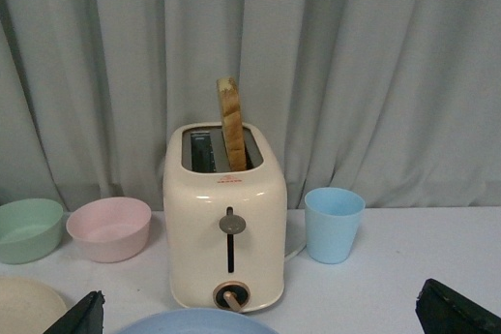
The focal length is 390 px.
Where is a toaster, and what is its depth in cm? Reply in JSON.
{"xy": [225, 216], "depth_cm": 35.6}
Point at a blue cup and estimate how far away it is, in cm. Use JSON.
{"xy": [326, 236], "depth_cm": 48.9}
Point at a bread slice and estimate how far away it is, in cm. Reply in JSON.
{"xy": [227, 88], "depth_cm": 40.6}
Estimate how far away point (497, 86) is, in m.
0.51
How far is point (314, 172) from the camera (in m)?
0.58
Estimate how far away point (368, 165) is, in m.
0.58
